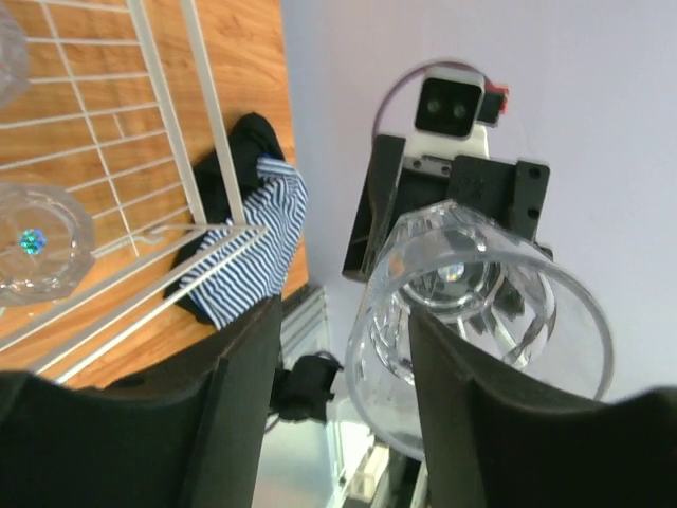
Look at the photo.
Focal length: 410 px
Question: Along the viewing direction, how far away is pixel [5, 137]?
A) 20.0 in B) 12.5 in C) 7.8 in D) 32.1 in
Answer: B)

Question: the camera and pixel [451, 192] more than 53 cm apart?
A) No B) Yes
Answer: A)

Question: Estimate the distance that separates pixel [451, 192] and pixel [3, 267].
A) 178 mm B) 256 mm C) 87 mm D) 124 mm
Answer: B)

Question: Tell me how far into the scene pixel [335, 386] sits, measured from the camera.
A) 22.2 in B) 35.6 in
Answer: A)

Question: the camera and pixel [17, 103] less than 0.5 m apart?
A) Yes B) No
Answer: A)

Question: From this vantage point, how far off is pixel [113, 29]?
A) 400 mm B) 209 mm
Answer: A)

